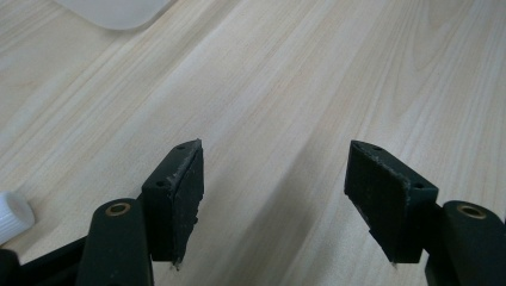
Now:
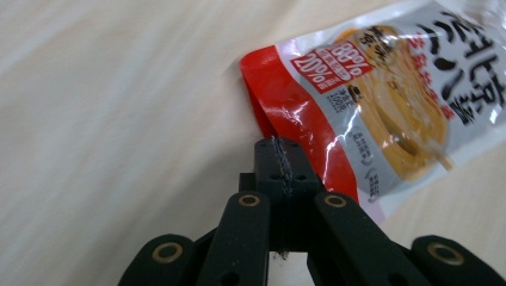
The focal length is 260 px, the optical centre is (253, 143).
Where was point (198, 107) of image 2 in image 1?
[91, 140]
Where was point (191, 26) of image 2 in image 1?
[95, 73]
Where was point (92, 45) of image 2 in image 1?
[3, 94]
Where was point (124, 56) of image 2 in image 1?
[30, 100]
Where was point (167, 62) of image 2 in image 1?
[69, 103]
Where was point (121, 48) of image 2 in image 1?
[29, 94]
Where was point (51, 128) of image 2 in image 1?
out of view
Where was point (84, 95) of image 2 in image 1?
out of view
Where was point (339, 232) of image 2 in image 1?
on the gripper
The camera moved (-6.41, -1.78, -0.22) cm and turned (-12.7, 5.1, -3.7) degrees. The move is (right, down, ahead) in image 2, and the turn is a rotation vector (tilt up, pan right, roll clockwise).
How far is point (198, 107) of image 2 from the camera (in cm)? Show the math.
In image 1: (91, 140)
Lens distortion: small
Corrected for the turn = (91, 140) rotated by (12.7, -5.1, 3.7) degrees = (53, 67)
Shift in x = 53 − 198 = -145 px
Pixels from centre = 53 − 253 = -200 px
Depth = (focal length × move right − pixels from centre × move ahead) / shift = (260 × (-6.41) − (-200) × (-0.22)) / (-145) = (-1666.6 − 44) / (-145) = -1710.6 / (-145) = 11.8 cm
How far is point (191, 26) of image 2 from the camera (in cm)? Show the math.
In image 1: (95, 73)
Lens distortion: small
Corrected for the turn = (95, 73) rotated by (12.7, -5.1, 3.7) degrees = (51, -14)
Shift in x = 51 − 191 = -140 px
Pixels from centre = 51 − 253 = -202 px
Depth = (focal length × move right − pixels from centre × move ahead) / shift = (260 × (-6.41) − (-202) × (-0.22)) / (-140) = (-1666.6 − 44.44) / (-140) = -1711.04 / (-140) = 12.2 cm
